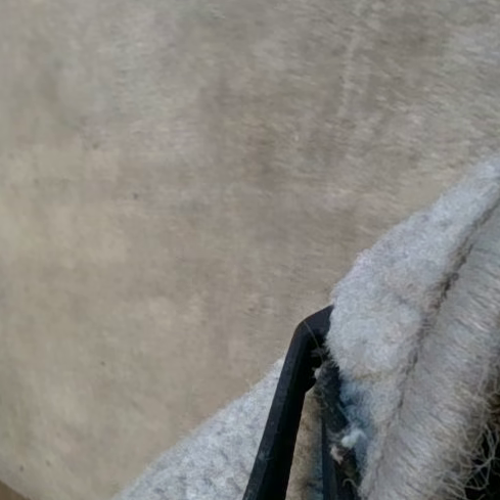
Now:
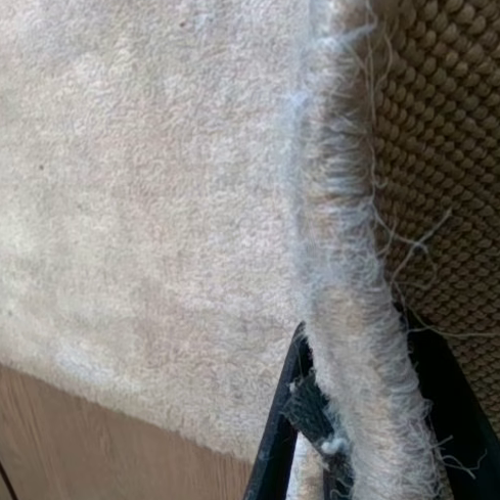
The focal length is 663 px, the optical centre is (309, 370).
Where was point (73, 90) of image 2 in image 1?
[144, 318]
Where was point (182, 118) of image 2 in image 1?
[239, 372]
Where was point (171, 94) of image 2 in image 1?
[232, 352]
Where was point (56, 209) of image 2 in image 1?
[111, 399]
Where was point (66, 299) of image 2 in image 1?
[108, 470]
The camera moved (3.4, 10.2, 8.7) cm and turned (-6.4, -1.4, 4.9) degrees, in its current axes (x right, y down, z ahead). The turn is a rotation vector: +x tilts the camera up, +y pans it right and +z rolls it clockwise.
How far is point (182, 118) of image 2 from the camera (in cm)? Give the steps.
Same point in image 1: (239, 372)
Lens distortion: small
Without the rotation = (239, 372) rotated by (6.4, 1.4, -4.9) degrees = (252, 303)
Parallax in y = 303 − 118 = 185 px
Pixels from centre = 303 − 370 = -67 px
Depth = (focal length × move down − pixels from centre × move ahead) ÷ parallax = (663 × 10.2 − (-67) × 8.7) ÷ 185 = (6762.6 − (-582.9)) ÷ 185 = 7345.5 ÷ 185 = 39.7 cm
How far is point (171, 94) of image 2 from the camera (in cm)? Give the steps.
Same point in image 1: (232, 352)
Lens distortion: small
Without the rotation = (232, 352) rotated by (6.4, 1.4, -4.9) degrees = (243, 284)
Parallax in y = 284 − 94 = 190 px
Pixels from centre = 284 − 370 = -86 px
Depth = (focal length × move down − pixels from centre × move ahead) ÷ parallax = (663 × 10.2 − (-86) × 8.7) ÷ 190 = (6762.6 − (-748.2)) ÷ 190 = 7510.8 ÷ 190 = 39.5 cm
